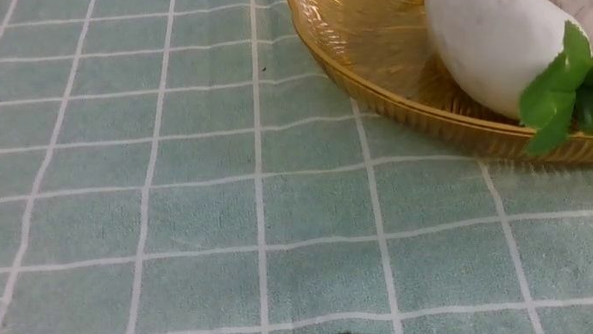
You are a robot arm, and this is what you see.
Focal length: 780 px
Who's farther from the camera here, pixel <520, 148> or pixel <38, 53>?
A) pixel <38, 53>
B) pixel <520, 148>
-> A) pixel <38, 53>
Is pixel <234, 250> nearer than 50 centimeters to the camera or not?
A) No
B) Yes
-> B) Yes
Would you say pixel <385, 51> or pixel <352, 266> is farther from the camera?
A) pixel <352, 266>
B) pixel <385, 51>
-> B) pixel <385, 51>
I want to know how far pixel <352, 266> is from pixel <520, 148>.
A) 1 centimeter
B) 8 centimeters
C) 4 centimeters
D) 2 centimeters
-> B) 8 centimeters
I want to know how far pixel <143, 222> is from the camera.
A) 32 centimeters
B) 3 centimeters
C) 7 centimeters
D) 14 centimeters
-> A) 32 centimeters
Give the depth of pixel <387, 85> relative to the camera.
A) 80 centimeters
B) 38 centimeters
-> B) 38 centimeters
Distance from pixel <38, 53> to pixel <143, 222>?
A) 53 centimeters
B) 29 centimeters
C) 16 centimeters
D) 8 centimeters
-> C) 16 centimeters
